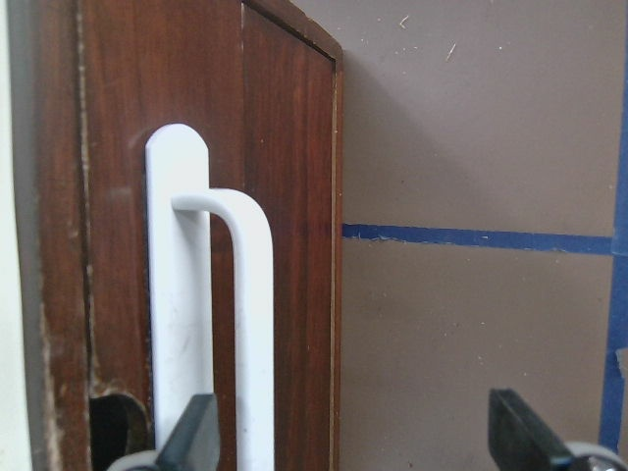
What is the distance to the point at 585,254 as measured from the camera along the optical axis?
0.802ft

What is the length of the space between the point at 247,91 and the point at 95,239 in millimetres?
98

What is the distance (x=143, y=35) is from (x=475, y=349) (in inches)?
9.36

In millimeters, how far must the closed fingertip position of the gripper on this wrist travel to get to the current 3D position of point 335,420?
161

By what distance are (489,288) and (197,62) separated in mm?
200

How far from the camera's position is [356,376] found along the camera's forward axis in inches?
12.12

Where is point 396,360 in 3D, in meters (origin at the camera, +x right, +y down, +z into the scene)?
(0.053, 0.080, 0.295)

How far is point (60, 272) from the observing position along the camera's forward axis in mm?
120

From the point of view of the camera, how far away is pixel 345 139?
29.8cm

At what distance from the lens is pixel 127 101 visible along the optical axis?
138 millimetres

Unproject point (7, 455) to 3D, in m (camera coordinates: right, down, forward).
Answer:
(-0.080, 0.057, 0.117)

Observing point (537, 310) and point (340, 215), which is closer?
point (537, 310)

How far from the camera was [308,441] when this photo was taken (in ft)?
0.896

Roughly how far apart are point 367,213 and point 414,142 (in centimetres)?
5.3

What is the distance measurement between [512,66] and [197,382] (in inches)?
9.03

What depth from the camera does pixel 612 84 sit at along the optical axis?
0.765 ft

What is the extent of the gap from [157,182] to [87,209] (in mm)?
24

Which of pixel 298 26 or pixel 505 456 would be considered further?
pixel 298 26

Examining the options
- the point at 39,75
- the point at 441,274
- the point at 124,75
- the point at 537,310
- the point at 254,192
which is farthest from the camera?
the point at 441,274

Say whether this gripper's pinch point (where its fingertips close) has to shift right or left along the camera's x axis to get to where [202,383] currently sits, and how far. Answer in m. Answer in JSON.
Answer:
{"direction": "left", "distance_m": 0.054}

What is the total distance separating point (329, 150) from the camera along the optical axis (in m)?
0.281

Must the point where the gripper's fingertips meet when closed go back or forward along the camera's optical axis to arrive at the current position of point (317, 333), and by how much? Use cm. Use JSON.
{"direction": "forward", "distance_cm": 11.6}

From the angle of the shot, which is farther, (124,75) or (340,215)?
(340,215)

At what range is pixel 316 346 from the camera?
0.905 ft

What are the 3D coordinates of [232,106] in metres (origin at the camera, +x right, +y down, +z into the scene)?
(-0.034, -0.053, 0.186)

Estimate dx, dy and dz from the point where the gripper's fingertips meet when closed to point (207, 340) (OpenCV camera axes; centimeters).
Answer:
(-5.3, -1.9, 1.0)

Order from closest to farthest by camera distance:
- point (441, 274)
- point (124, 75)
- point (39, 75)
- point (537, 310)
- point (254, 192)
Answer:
point (39, 75), point (124, 75), point (254, 192), point (537, 310), point (441, 274)
